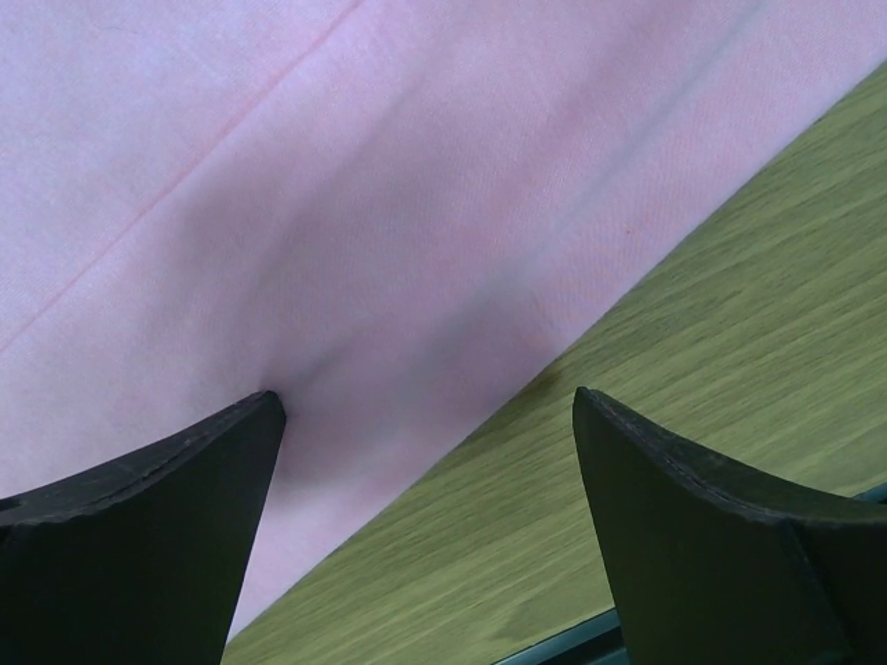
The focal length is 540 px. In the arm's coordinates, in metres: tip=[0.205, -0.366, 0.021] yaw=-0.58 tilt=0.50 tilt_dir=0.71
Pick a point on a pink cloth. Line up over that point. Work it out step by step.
Pink cloth: pixel (362, 211)
Going straight down, the gripper lands at: (423, 387)
Gap right in the picture ≈ -0.014 m
Gap up in the picture ≈ 0.051 m
Picture right, in the arm's axes = (cos(yaw), sin(yaw)) = (cos(-0.58), sin(-0.58)) = (0.836, -0.548)
Picture up, in the arm's axes = (-sin(yaw), cos(yaw)) = (0.548, 0.836)
Move = gap right · picture right + gap up · picture up = -0.014 · (0.836, -0.548) + 0.051 · (0.548, 0.836) = (0.016, 0.050) m
Target = tip + move = (0.205, -0.366) + (0.016, 0.050) = (0.221, -0.316) m
Distance to move = √(0.016² + 0.050²) = 0.052 m
Already lined up (within 0.02 m)? 0.052 ≥ 0.02, so no
